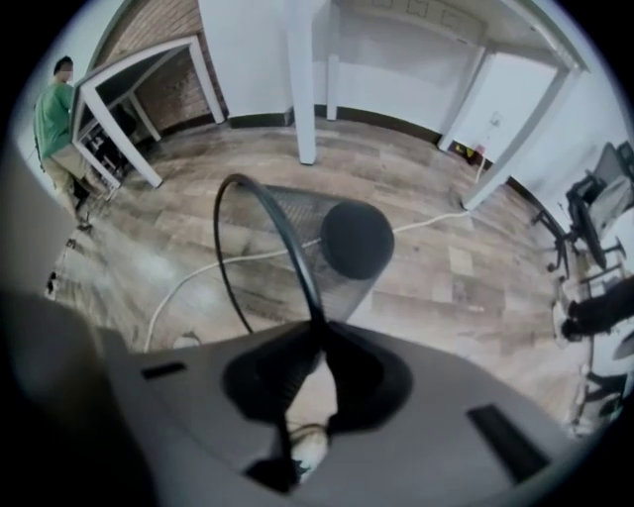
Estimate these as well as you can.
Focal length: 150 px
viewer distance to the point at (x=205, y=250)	0.426 m
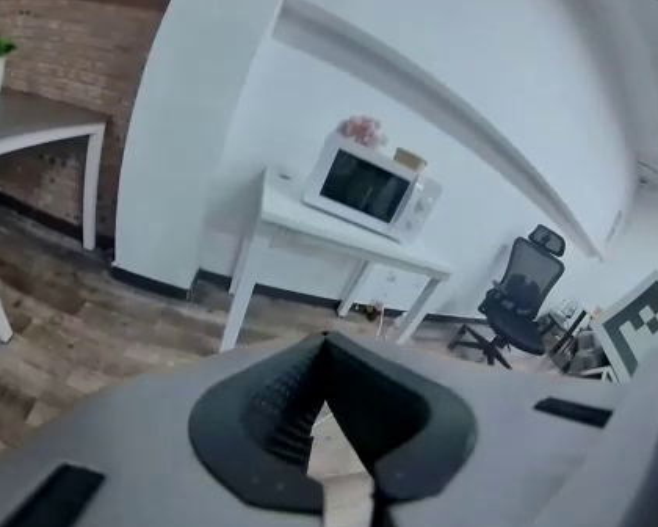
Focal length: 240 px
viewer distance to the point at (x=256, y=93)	0.871 m
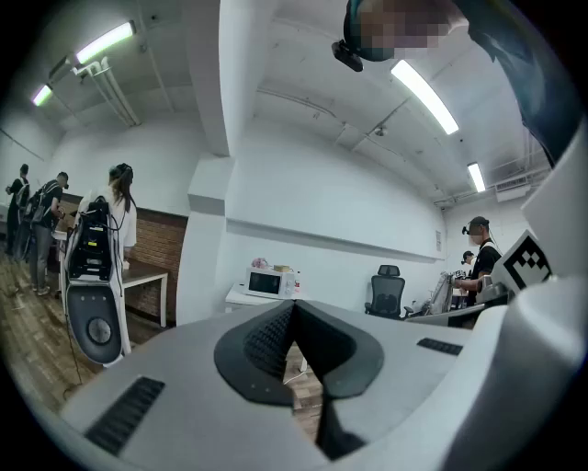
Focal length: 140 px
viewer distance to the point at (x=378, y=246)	2.059 m
